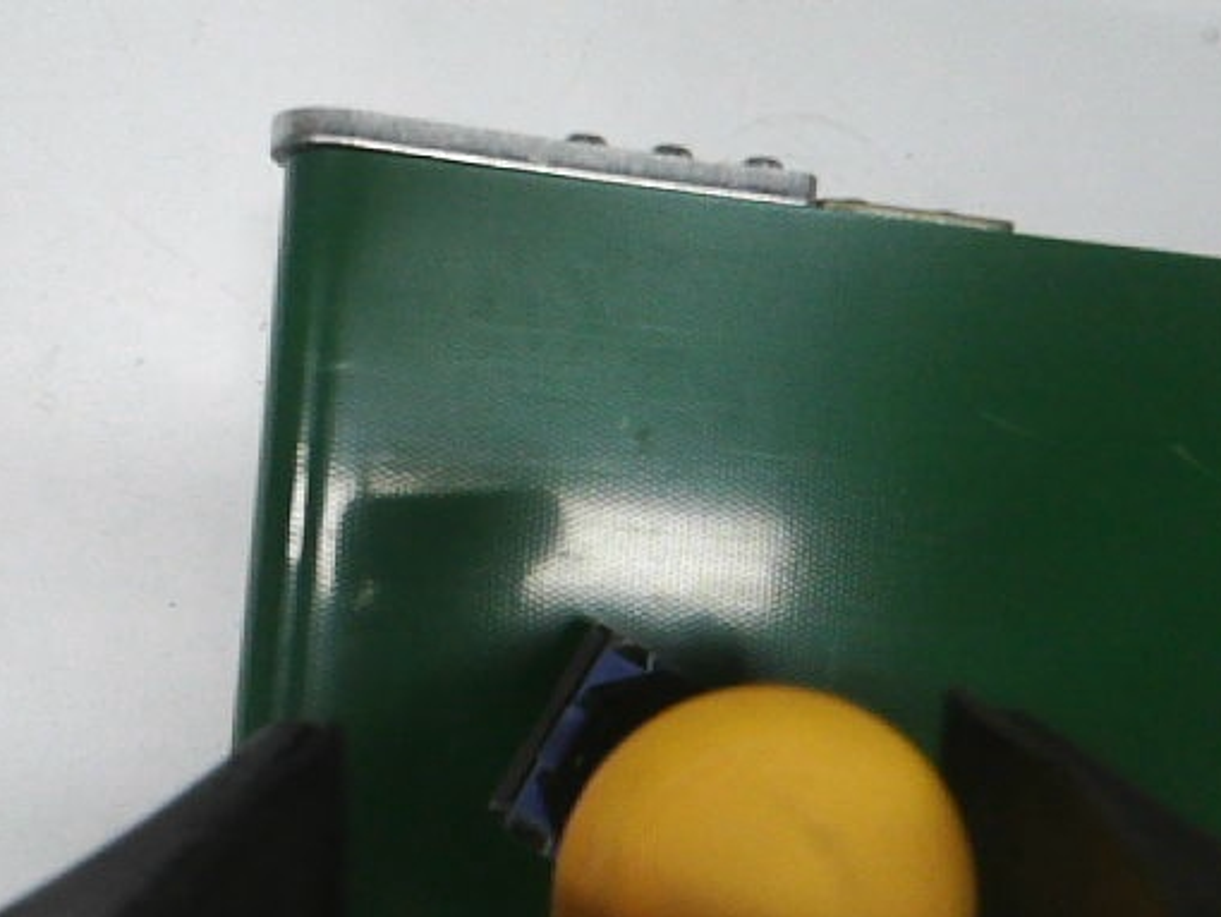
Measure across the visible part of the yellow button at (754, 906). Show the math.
Real size ≈ 4.2 cm
Opposite edges: (551, 906), (975, 906)
Apparent size = 975 - 551 = 424 px
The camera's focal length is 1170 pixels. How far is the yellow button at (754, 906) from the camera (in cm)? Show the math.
Distance = focal length × real size / apparent size = 1170 × 4.2 / 424 = 11.6 cm
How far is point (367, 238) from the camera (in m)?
0.17
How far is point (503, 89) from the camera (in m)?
0.25
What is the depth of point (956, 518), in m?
0.18
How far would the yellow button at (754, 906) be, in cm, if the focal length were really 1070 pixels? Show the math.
Distance = focal length × real size / apparent size = 1070 × 4.2 / 424 = 10.6 cm
